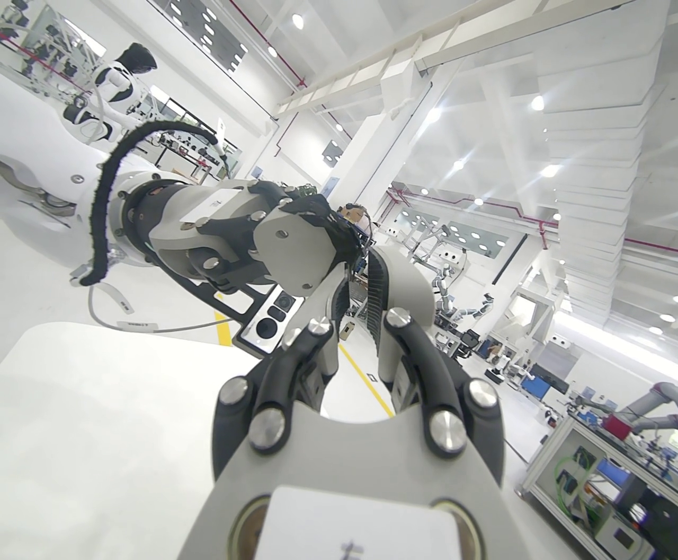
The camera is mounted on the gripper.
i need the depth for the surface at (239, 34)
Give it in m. 6.359 m
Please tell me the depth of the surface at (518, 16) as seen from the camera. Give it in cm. 336.1 cm
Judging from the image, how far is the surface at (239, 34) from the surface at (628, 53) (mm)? 8261 mm
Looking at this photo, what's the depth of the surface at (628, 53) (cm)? 302.3 cm
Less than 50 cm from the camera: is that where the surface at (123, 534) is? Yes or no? yes
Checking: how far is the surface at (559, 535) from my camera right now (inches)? 79.8 in
